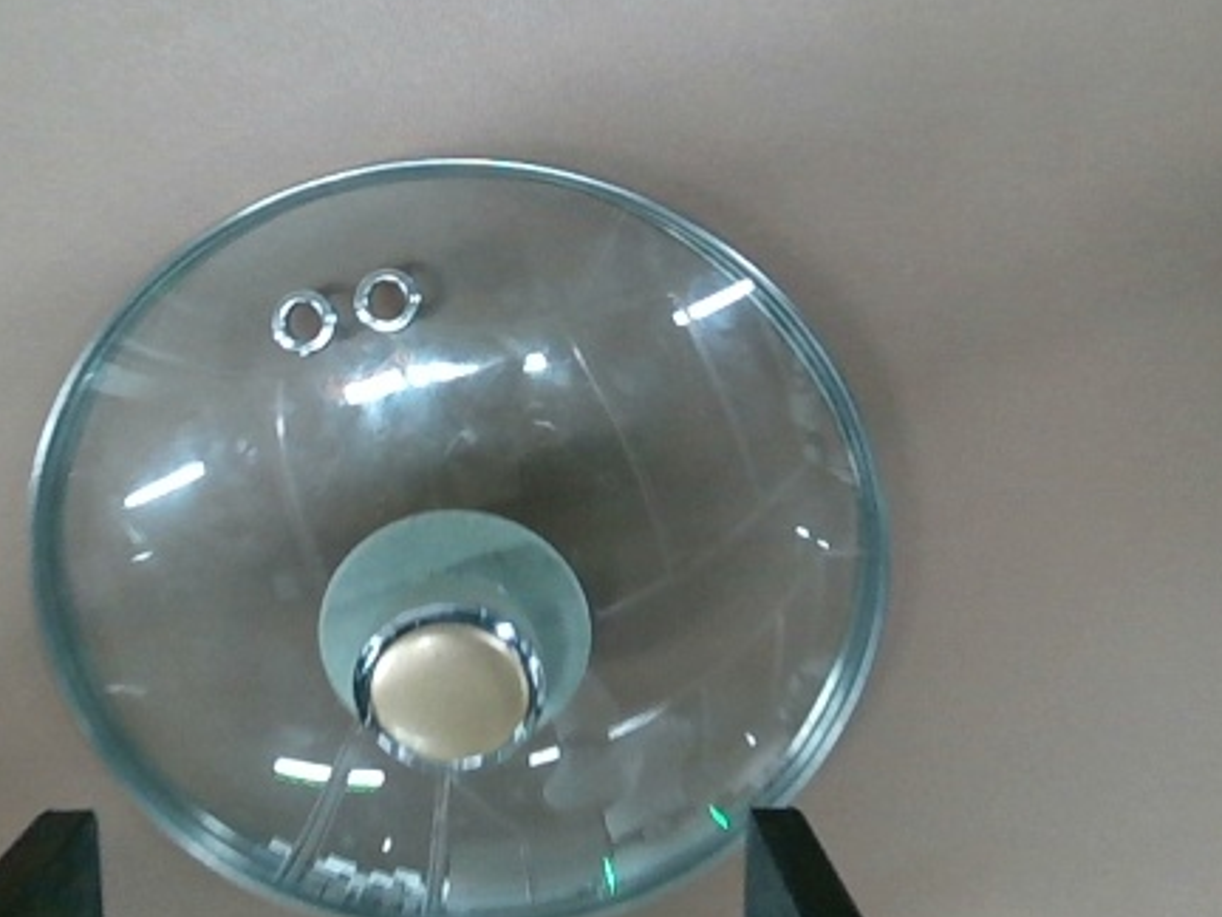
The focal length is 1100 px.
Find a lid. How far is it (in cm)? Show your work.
Pixel: (465, 547)
Edges: (35, 546), (883, 546)
Size in pixels = 883 - 35 = 848 px
Actual size ~ 23.6 cm
Depth = focal length * actual size / size in pixels = 1100 * 23.6 / 848 = 30.6 cm
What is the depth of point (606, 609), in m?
0.31
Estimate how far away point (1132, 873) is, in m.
0.34
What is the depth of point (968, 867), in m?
0.34
